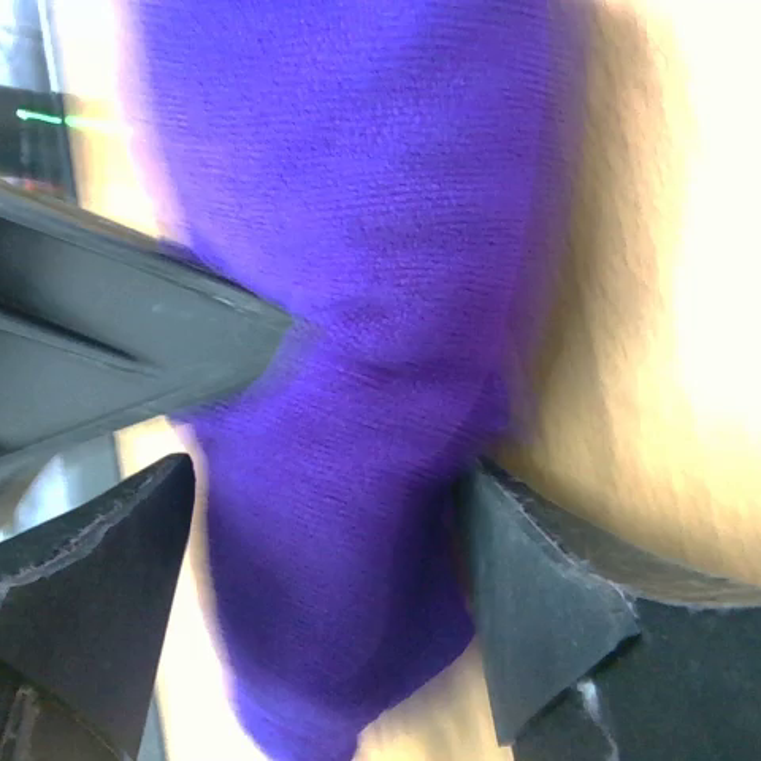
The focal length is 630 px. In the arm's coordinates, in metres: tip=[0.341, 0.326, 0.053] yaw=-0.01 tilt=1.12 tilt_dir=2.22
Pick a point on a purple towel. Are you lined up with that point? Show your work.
Purple towel: at (365, 162)
Spot straight below the gripper: (323, 466)
Offset right in the picture ≈ 0.044 m
Offset up in the picture ≈ 0.057 m
Picture right, in the arm's axes = (cos(yaw), sin(yaw)) = (cos(-0.01), sin(-0.01)) = (1.000, -0.010)
Picture up, in the arm's axes = (-sin(yaw), cos(yaw)) = (0.010, 1.000)
Move = offset right × picture right + offset up × picture up = 0.044 × (1.000, -0.010) + 0.057 × (0.010, 1.000) = (0.045, 0.057) m
Goal = tip + move = (0.341, 0.326) + (0.045, 0.057) = (0.386, 0.383) m
Distance to move = √(0.045² + 0.057²) = 0.073 m
Lined up (within 0.02 m)? 0.073 ≥ 0.02, so no
